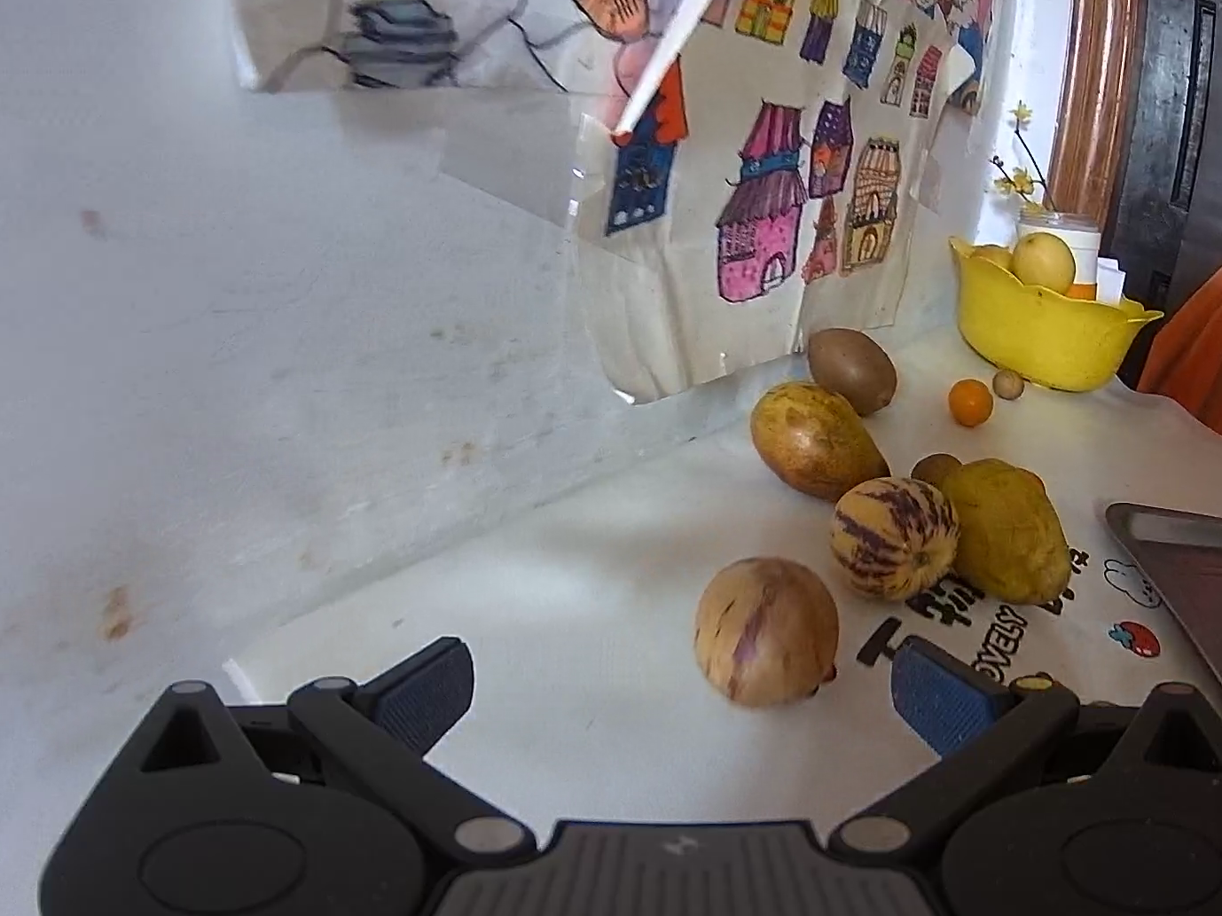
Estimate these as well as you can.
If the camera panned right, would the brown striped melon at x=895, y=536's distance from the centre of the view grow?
no
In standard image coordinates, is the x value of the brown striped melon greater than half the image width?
yes
